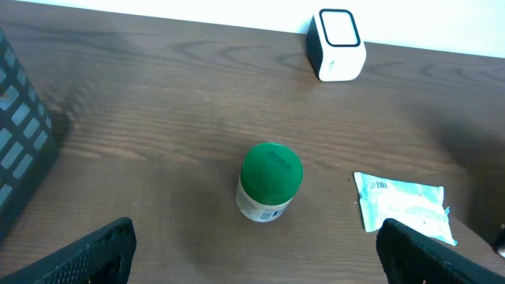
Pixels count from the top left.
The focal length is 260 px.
- end effector tip to the green-capped bottle at [270, 181] distance: 0.170 m
